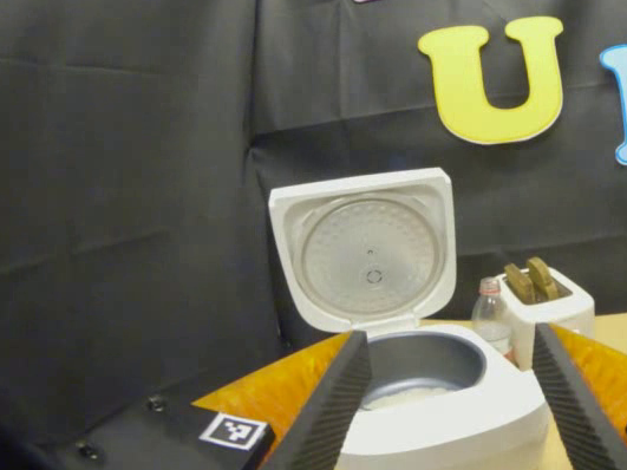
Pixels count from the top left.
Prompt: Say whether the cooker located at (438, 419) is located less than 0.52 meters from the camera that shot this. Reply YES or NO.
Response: YES.

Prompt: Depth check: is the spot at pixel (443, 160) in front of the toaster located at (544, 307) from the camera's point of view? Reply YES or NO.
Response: NO.

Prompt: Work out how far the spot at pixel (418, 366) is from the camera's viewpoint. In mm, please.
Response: 605 millimeters, roughly.

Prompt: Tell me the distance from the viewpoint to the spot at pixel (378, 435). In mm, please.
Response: 337 millimeters.

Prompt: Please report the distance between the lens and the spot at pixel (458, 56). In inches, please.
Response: It's about 29.7 inches away.

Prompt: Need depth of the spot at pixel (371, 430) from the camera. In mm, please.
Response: Roughly 345 millimeters.

